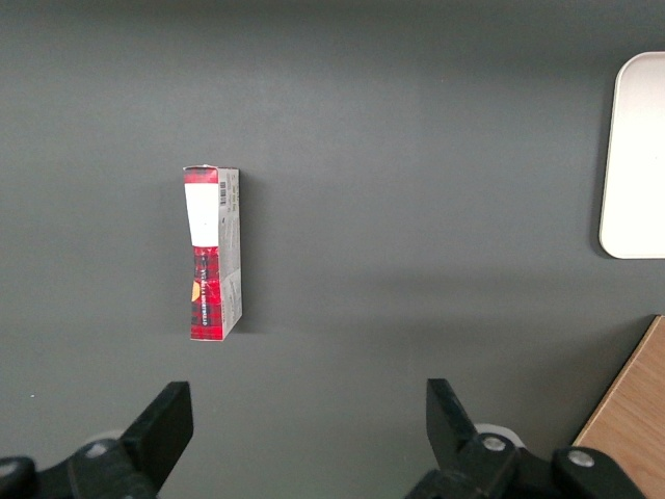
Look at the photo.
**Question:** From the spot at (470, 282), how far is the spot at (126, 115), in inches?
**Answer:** ~20.1 in

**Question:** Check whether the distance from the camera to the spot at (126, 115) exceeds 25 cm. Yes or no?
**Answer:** Yes

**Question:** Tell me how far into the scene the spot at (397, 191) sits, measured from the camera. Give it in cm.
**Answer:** ~54.1 cm

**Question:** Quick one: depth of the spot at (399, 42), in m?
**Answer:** ~0.505 m

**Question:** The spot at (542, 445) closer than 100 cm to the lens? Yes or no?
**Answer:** Yes

